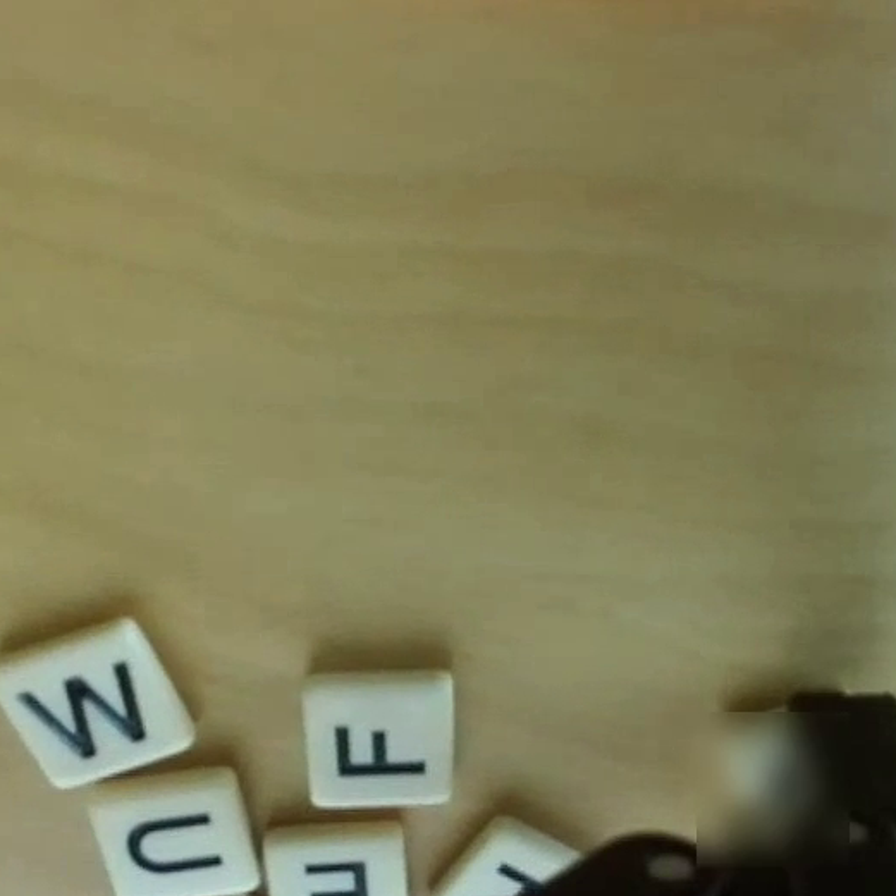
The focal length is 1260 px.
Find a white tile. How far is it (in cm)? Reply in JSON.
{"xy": [86, 695], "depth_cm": 15.2}
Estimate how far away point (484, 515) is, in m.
0.15
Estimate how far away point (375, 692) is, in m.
0.16
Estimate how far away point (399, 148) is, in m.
0.13
